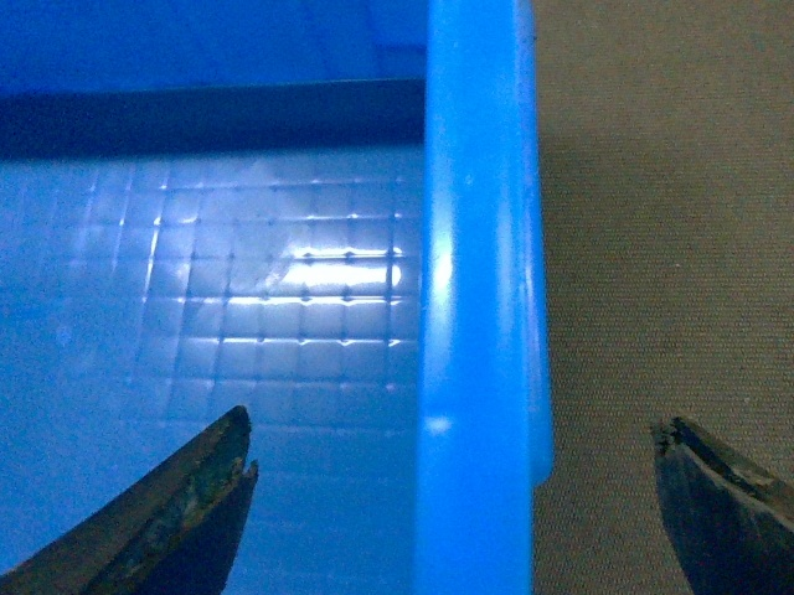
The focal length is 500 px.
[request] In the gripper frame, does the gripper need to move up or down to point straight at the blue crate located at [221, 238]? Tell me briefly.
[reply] The gripper should go down.
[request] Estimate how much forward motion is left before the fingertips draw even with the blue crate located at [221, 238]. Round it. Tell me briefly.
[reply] 17 cm ahead.
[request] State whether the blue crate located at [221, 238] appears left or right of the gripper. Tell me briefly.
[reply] Left, I think.
